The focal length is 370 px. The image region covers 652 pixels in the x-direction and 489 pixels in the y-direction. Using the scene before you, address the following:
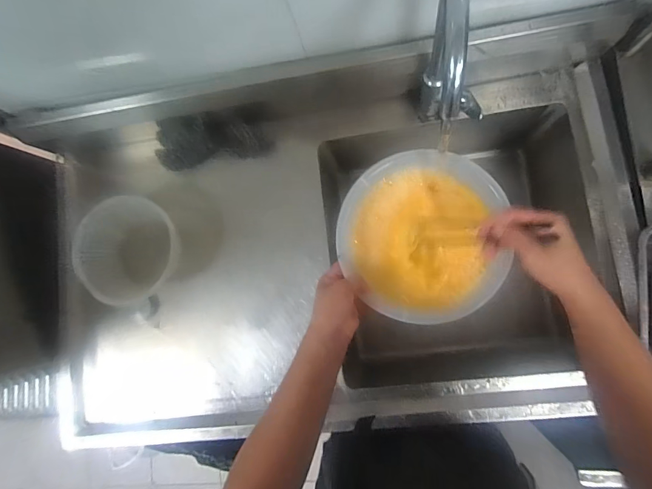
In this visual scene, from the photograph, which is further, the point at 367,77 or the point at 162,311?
the point at 162,311

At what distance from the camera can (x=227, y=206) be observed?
819 mm

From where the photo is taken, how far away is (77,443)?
81.1 centimetres

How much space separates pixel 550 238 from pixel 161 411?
818 millimetres

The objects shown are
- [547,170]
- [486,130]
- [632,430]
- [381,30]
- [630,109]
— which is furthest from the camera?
[486,130]

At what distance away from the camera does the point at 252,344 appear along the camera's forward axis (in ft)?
2.601

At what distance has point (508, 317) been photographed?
0.946 m

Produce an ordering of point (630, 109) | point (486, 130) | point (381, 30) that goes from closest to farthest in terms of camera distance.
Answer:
point (381, 30) → point (630, 109) → point (486, 130)

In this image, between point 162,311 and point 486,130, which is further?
point 486,130

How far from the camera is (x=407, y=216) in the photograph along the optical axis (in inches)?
24.06

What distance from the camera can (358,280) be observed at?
55.9cm

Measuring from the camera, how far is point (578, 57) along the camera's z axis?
2.356 ft

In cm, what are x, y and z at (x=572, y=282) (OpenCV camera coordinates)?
(30.0, 4.6, 43.7)

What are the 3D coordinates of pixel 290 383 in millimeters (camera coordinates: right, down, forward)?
(-46, 183, 497)

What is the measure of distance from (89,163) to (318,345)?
801 millimetres

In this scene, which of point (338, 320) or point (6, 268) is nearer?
point (338, 320)

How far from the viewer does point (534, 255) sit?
45.7 cm

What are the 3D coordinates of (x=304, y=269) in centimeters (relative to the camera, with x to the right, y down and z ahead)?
(-4.5, 5.2, 78.3)

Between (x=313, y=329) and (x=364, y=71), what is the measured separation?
534 mm

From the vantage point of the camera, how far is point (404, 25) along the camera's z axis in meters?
0.609

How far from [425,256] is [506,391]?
32.9 cm

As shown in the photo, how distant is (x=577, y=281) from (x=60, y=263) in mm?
1042

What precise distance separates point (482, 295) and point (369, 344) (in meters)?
0.490
